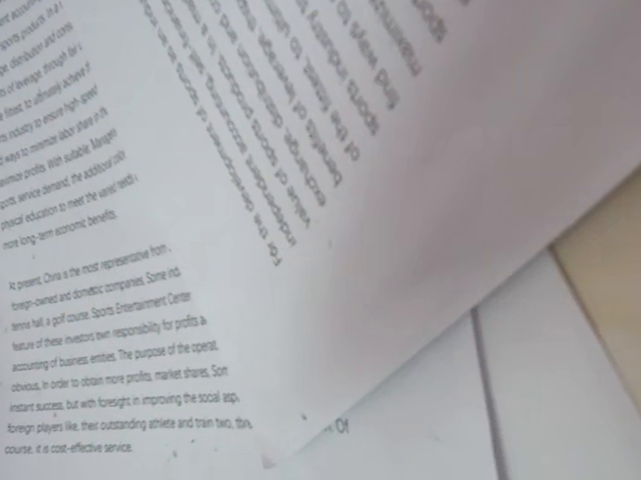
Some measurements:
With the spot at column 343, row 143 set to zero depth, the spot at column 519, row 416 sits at -2.2 cm.
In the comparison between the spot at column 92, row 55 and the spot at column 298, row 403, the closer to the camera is the spot at column 298, row 403.
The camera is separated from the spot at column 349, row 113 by 11.9 cm.
